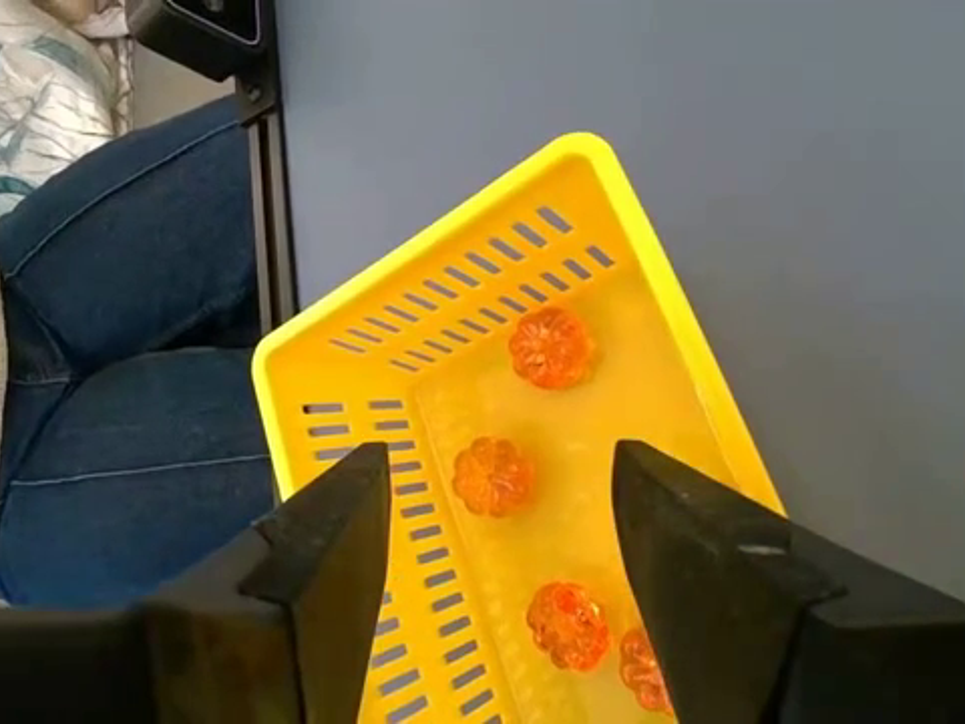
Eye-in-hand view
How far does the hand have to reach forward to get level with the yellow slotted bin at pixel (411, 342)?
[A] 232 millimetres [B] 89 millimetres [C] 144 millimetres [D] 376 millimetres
B
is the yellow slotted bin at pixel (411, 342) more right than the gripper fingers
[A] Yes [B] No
B
